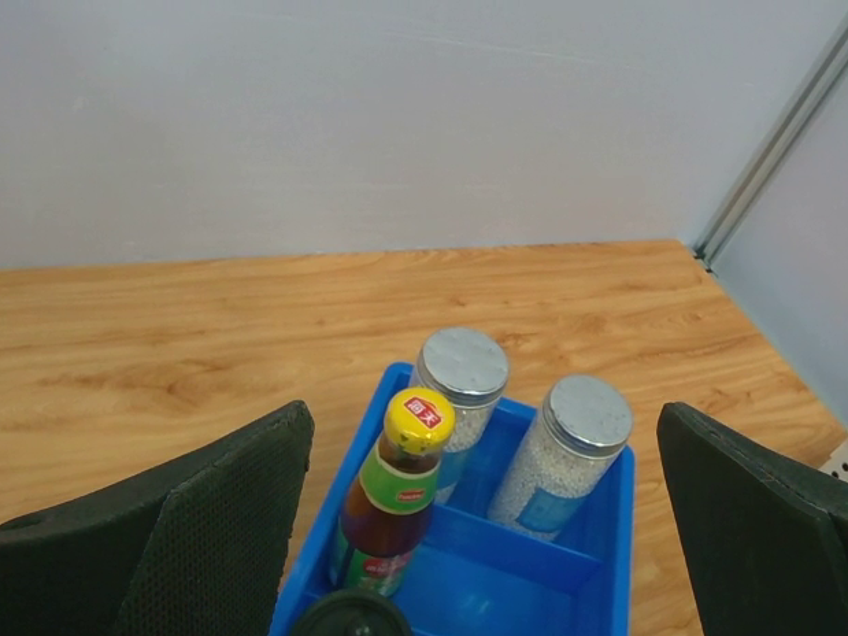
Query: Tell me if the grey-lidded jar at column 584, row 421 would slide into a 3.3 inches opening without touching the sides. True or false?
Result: true
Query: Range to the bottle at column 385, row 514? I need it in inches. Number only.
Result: 12.2
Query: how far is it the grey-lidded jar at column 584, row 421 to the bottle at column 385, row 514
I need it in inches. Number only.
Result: 5.1
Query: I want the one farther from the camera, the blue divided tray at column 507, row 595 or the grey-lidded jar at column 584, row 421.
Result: blue divided tray
